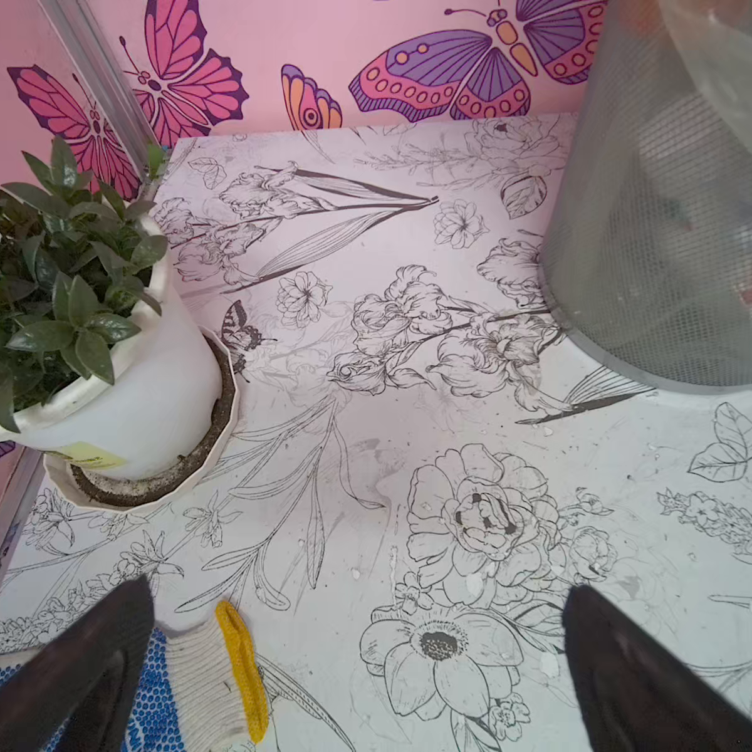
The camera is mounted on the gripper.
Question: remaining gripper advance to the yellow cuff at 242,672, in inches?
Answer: 3.7 in

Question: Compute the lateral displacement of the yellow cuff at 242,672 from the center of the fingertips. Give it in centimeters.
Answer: left: 7.3 cm

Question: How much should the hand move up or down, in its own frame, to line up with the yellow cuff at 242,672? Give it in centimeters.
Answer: down: 19.3 cm

